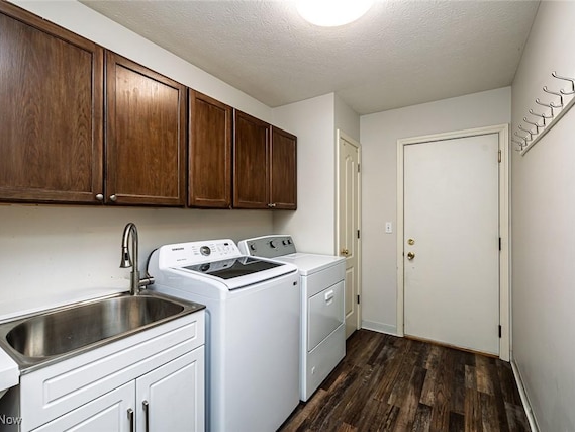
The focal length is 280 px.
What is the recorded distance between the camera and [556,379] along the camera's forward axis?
1270mm

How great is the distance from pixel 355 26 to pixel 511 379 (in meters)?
2.79

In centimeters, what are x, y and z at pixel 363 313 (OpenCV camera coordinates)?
(85, 109, 315)

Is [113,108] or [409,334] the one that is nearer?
[113,108]

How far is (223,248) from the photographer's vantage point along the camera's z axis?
83.5 inches

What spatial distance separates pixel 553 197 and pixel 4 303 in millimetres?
2588

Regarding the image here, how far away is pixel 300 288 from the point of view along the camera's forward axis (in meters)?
1.90

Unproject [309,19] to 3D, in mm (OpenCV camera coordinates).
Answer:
(120, -1054, 1504)

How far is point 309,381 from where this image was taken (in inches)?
77.1

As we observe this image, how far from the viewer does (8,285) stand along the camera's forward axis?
1.30m

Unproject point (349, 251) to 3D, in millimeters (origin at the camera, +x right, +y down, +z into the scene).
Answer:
(639, 368, 2891)

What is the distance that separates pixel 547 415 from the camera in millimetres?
1398

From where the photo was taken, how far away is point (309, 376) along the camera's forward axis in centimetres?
196

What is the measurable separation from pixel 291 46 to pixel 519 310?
2517mm

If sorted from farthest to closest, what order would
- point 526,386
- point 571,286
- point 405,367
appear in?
point 405,367, point 526,386, point 571,286

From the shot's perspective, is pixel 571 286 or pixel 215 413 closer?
pixel 571 286

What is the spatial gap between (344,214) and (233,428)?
1.95 metres

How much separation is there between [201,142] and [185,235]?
736 millimetres

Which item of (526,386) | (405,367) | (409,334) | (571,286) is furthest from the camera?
(409,334)

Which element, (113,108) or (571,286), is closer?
(571,286)

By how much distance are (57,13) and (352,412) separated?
2.83m

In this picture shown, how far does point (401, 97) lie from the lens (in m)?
2.70

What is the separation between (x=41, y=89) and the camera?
1.14 m
